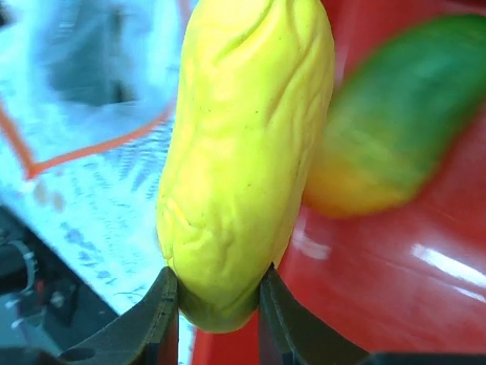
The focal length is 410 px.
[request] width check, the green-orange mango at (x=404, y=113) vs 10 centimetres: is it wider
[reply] no
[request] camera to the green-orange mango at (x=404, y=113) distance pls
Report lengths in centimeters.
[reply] 18.2 centimetres
